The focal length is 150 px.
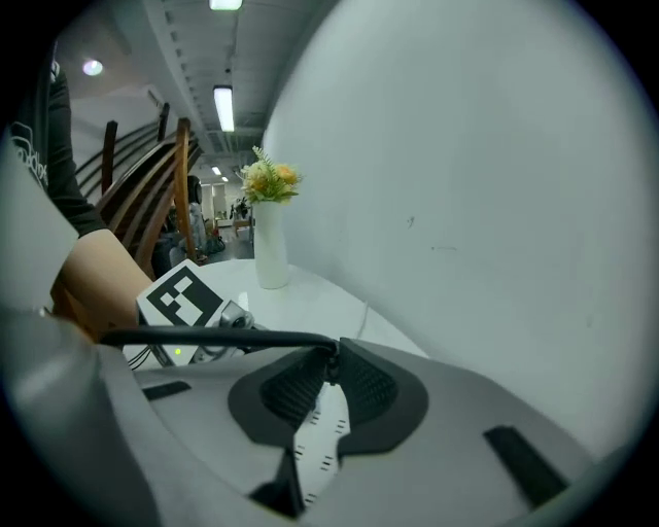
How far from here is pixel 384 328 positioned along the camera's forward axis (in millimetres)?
307

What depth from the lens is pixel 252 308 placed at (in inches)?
13.75

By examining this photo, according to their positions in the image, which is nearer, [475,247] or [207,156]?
[475,247]

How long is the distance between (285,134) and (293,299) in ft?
4.375

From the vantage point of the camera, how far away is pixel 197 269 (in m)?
0.127

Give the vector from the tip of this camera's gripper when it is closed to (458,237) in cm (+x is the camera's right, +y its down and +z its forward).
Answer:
(20.6, -9.4, 9.5)

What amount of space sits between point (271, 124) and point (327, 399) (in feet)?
8.799

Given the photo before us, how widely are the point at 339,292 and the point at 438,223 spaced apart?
30.0cm

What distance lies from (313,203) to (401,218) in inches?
18.19

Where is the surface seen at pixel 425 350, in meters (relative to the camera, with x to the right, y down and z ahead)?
(0.186, 0.172, 0.257)

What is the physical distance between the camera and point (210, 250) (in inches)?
111.78

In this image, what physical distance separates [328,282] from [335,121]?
569mm

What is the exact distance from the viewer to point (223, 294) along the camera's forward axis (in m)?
0.139

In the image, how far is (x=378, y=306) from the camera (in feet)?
1.228

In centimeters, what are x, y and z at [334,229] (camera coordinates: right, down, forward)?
(0.9, -11.9, 52.9)

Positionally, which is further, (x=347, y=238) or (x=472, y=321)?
(x=347, y=238)

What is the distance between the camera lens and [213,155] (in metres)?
2.872

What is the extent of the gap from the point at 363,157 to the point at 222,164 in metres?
4.541

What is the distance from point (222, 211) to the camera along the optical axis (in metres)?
3.478

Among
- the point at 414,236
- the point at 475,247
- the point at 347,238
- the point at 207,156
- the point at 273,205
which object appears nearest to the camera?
the point at 475,247

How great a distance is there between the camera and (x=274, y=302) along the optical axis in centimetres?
37.9

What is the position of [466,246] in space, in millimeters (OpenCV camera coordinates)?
(206, -26, 192)

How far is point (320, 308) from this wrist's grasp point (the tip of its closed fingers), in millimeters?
267

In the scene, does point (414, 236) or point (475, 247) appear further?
point (414, 236)

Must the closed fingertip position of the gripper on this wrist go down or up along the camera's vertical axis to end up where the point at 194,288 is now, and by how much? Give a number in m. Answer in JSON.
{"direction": "up", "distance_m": 0.030}

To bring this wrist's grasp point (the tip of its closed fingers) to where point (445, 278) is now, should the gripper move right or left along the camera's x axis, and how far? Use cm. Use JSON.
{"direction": "right", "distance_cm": 19.9}

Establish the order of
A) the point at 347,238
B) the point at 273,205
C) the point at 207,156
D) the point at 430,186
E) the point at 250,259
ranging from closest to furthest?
the point at 430,186
the point at 273,205
the point at 347,238
the point at 250,259
the point at 207,156
